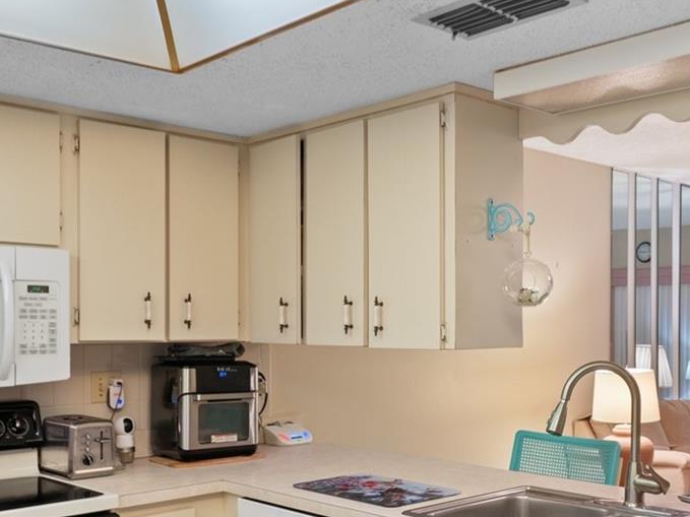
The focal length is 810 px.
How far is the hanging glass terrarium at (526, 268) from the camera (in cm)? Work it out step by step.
Endpoints: (502, 201), (534, 307)
Actual size: about 32.7 cm
Apparent size = sqrt((534 - 502)^2 + (307 - 201)^2) = 111 px
Distance from the camera = focal length * actual size / apparent size = 810 * 32.7 / 111 = 238.6 cm
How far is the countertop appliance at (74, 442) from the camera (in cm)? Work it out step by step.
Endpoints: (39, 452), (116, 452)
Actual size: about 26.5 cm
Apparent size = 116 - 39 = 77 px
Distance from the camera = focal length * actual size / apparent size = 810 * 26.5 / 77 = 278.8 cm
